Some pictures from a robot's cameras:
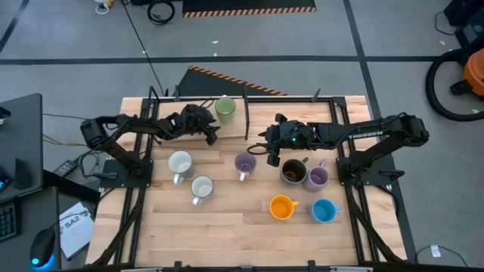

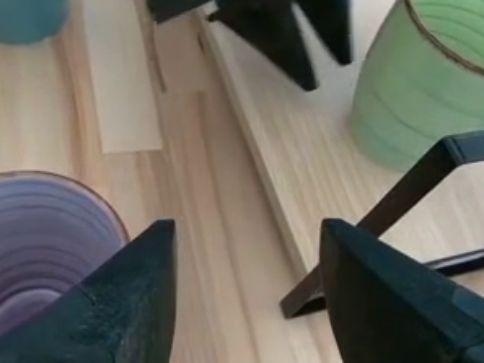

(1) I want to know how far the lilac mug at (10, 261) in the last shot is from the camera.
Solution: Roughly 0.252m.
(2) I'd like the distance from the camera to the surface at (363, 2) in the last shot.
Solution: 0.433m or so.
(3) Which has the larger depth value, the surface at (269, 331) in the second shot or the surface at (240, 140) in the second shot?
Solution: The surface at (240, 140) in the second shot sits farther back.
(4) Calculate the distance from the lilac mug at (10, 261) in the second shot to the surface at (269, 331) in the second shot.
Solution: It's about 0.152m.
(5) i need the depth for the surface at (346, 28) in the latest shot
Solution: The depth is 0.351m.
